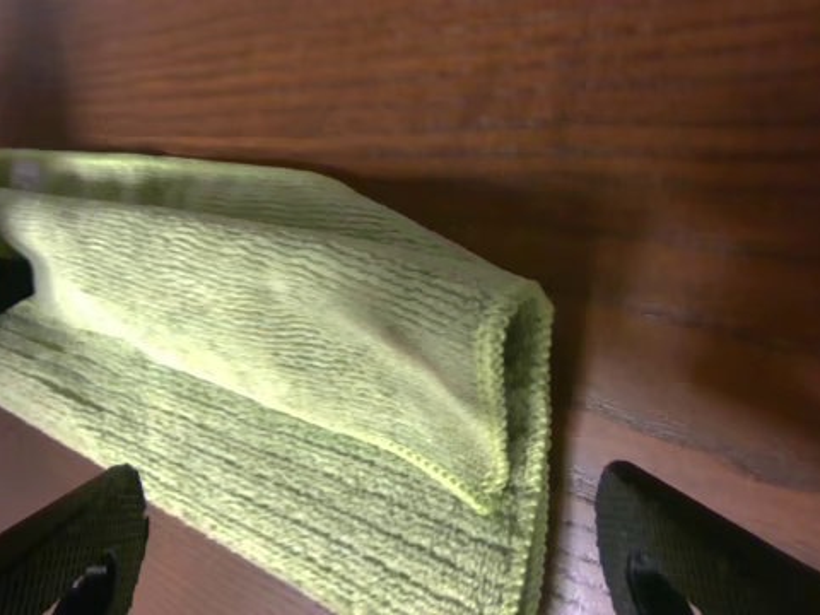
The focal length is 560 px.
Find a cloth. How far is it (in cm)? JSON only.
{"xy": [262, 344], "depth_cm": 15.1}
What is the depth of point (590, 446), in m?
0.125
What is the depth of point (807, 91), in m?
0.099
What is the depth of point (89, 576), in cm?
8.3
